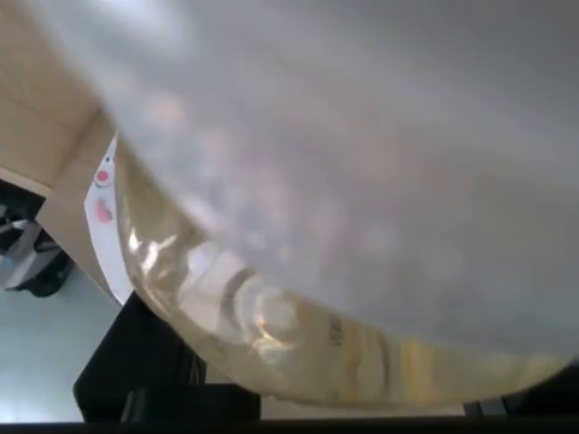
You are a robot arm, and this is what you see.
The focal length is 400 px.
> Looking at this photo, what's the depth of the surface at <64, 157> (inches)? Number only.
29.4
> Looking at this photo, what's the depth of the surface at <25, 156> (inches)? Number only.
27.7
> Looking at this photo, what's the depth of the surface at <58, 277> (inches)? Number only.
72.1
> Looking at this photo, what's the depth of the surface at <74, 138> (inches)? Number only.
29.3
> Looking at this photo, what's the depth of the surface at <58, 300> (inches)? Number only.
72.7
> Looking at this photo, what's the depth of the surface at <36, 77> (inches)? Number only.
26.2
